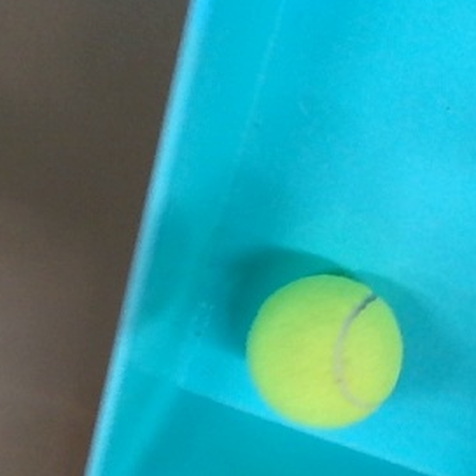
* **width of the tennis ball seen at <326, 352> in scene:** 64mm.
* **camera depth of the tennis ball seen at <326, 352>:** 272mm.
